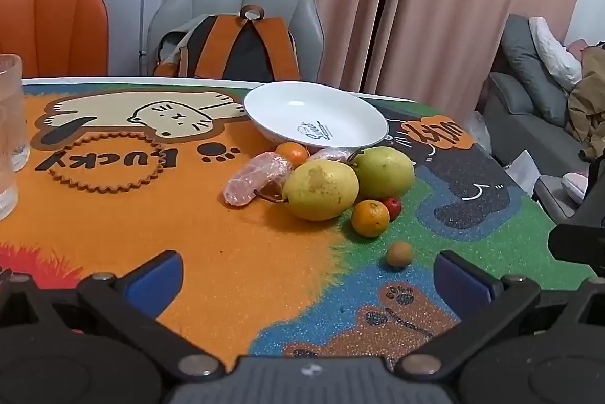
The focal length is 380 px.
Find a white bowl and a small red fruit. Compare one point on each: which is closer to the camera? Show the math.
White bowl: at (307, 113), depth ≈ 58.3 cm
Small red fruit: at (391, 204), depth ≈ 40.8 cm
Comparison: 40.8 < 58.3
Answer: small red fruit
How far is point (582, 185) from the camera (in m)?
1.055
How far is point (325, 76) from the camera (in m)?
1.853
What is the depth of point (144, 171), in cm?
40.6
